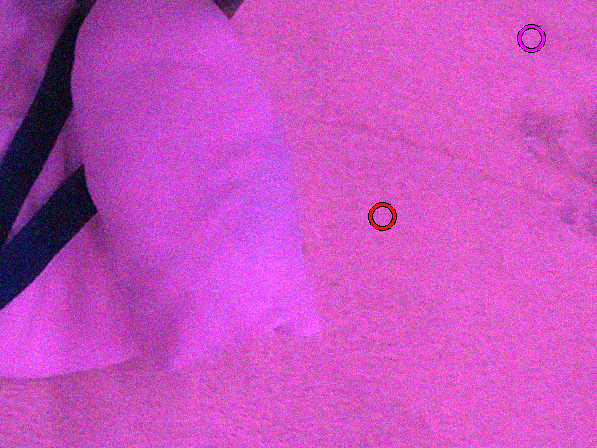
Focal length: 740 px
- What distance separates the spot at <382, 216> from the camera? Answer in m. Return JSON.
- {"answer_m": 0.172}
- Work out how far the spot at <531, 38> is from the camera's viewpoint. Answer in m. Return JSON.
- {"answer_m": 0.206}
